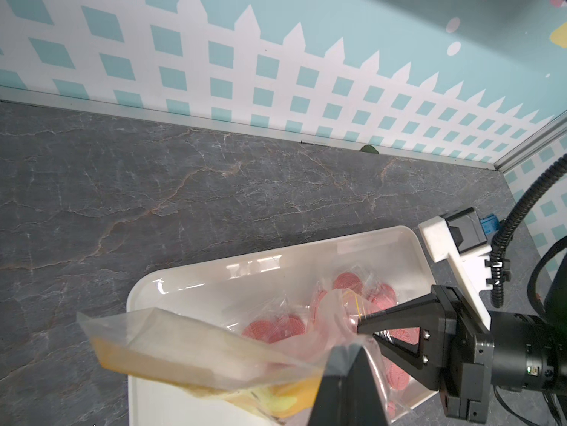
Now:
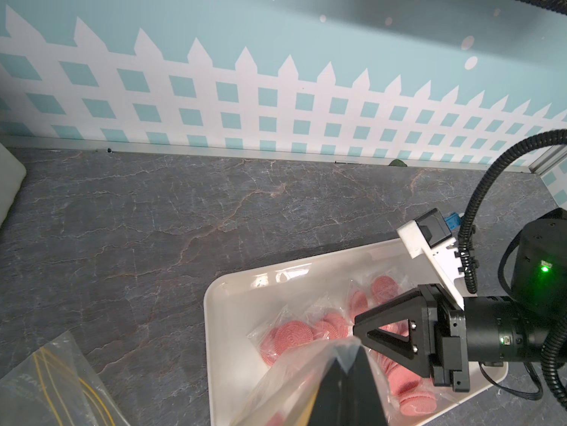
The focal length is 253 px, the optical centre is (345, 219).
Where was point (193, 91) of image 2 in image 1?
[120, 33]
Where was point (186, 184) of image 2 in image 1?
[110, 152]
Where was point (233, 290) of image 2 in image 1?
[169, 288]
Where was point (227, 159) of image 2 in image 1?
[167, 126]
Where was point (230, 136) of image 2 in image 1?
[173, 98]
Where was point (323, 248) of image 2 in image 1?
[282, 239]
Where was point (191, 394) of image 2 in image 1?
[107, 416]
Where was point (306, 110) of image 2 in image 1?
[269, 77]
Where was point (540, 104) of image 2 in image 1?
[512, 102]
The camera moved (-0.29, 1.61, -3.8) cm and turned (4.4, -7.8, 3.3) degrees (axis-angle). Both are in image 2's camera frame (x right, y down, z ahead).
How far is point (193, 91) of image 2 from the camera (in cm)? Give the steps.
Same point in image 1: (120, 33)
Lens distortion: small, but non-square pixels can throw off triangulation
Estimated depth: about 38.1 cm
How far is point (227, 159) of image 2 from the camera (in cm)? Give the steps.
Same point in image 1: (167, 126)
Lens distortion: small, but non-square pixels can throw off triangulation
Estimated depth: about 43.8 cm
